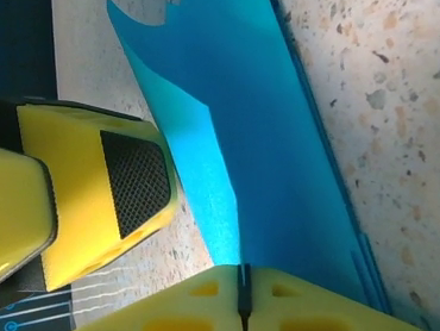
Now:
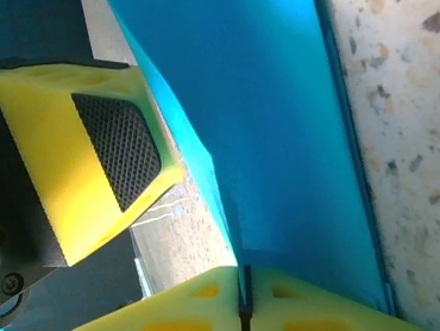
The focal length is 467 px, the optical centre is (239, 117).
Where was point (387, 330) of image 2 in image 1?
on the gripper
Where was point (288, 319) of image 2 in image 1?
on the gripper
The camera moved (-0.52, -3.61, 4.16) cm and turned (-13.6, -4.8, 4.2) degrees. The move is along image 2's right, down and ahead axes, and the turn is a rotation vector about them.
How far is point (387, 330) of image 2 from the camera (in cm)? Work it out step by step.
Same point in image 1: it moves with the camera, so can't triangulate
Estimated depth ≈ 6.5 cm
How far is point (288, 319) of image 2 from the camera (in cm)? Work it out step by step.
Same point in image 1: it moves with the camera, so can't triangulate
Estimated depth ≈ 6.9 cm
